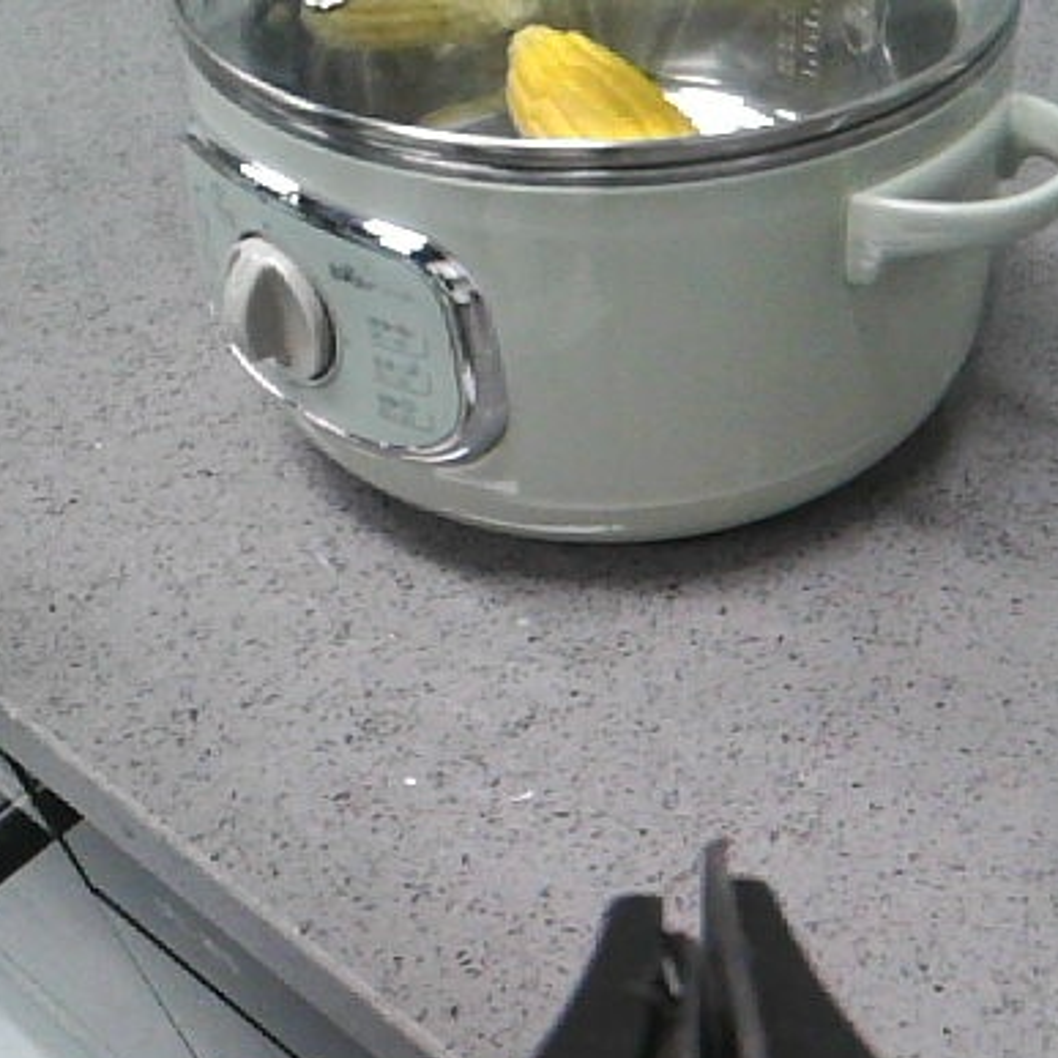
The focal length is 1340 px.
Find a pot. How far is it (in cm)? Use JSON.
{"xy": [548, 340], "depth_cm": 33.8}
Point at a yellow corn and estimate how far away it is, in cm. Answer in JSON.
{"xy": [572, 88], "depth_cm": 42.9}
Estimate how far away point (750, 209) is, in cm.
31.9
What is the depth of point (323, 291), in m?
0.343
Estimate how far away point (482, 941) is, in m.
0.328
